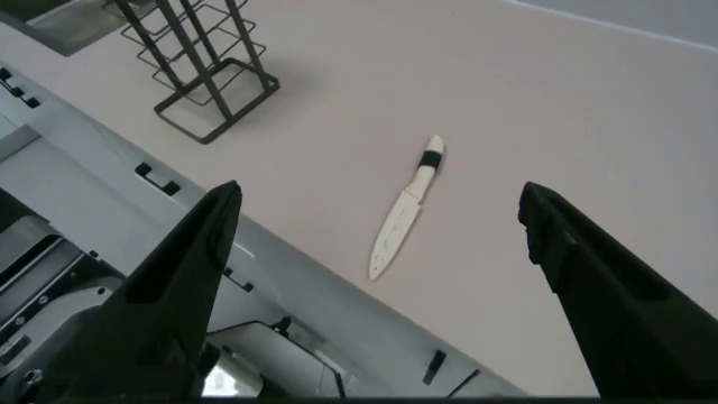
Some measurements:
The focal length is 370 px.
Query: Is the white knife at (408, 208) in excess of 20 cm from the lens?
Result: yes
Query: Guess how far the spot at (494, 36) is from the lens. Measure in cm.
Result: 56.8
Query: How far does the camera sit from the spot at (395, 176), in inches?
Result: 17.2
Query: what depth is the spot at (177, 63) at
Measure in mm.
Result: 578
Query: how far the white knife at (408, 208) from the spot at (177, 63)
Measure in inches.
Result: 17.5
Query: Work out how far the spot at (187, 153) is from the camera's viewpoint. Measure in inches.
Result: 19.3
